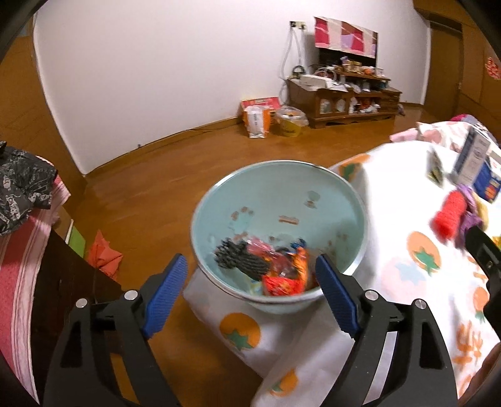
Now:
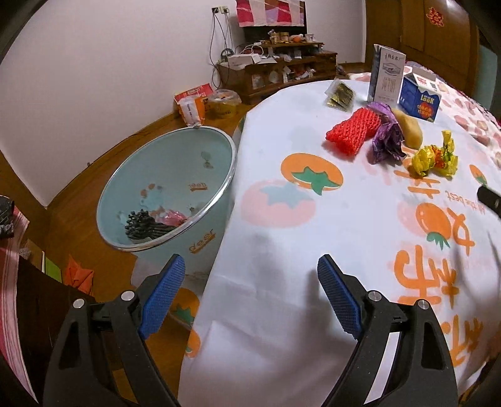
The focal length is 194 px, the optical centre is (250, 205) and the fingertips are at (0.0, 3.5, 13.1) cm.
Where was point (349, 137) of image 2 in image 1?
[450, 223]
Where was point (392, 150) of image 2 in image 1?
[469, 236]
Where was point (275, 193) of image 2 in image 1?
[404, 270]
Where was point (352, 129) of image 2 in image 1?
[452, 215]
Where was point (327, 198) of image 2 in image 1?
[433, 279]
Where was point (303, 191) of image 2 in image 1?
[421, 271]
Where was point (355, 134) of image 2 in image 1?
[453, 220]
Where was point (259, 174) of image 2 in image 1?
[393, 250]
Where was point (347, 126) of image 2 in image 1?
[449, 212]
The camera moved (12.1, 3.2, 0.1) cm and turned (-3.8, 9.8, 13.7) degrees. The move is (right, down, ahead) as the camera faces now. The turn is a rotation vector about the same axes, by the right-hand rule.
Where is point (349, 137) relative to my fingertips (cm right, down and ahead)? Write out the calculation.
Match in image 1: (450, 223)
Lens distortion: too large to triangulate
Depth by eye: about 18.6 cm
Right of the camera: about 10.9 cm
Down from the camera: about -7.6 cm
Offset = (right, down, depth) - fingertips = (10.9, -7.6, 18.6) - (0.0, 3.5, 13.1) = (10.9, -11.1, 5.5) cm
Would the fingertips close on that exact spot? no
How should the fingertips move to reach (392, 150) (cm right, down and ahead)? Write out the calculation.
Match in image 1: (469, 236)
Lens distortion: too large to triangulate
Depth by eye: about 18.1 cm
Right of the camera: about 17.1 cm
Down from the camera: about -6.7 cm
Offset = (right, down, depth) - fingertips = (17.1, -6.7, 18.1) - (0.0, 3.5, 13.1) = (17.1, -10.2, 5.0) cm
Would the fingertips close on that exact spot? no
